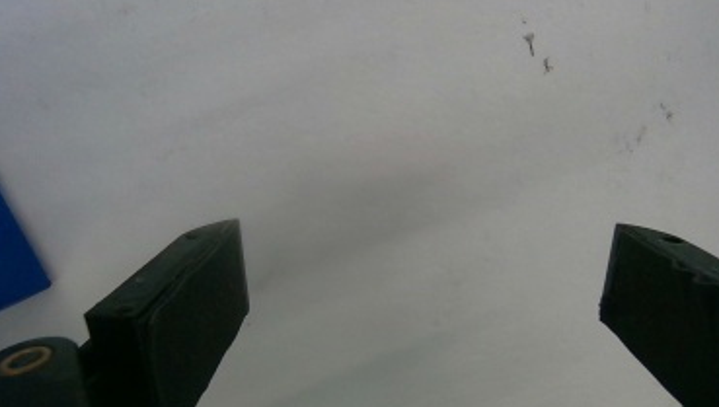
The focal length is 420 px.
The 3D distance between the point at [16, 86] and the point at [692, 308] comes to 185mm.
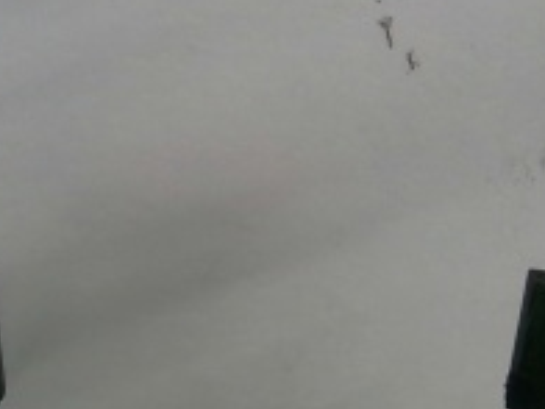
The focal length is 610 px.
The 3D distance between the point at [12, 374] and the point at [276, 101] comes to 96mm.
